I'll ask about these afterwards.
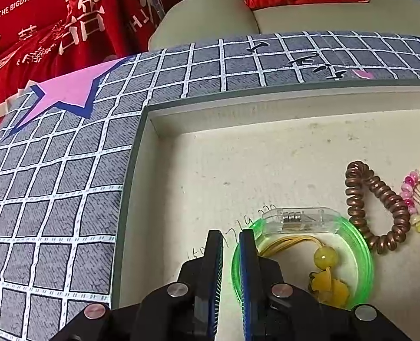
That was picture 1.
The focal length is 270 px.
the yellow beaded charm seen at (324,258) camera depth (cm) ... 12.9
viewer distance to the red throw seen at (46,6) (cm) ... 100.6
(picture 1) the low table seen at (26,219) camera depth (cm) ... 20.0
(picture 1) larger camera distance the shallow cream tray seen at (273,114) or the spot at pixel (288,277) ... shallow cream tray seen at (273,114)
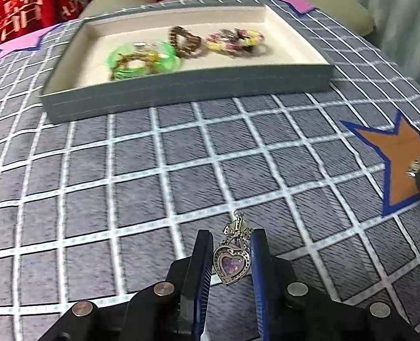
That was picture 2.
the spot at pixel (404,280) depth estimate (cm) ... 13.8
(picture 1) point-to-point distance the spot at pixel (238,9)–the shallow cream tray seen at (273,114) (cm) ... 57.5
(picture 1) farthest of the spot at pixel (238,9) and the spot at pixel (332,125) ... spot at pixel (238,9)
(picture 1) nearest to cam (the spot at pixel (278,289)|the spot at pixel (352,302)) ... spot at pixel (278,289)
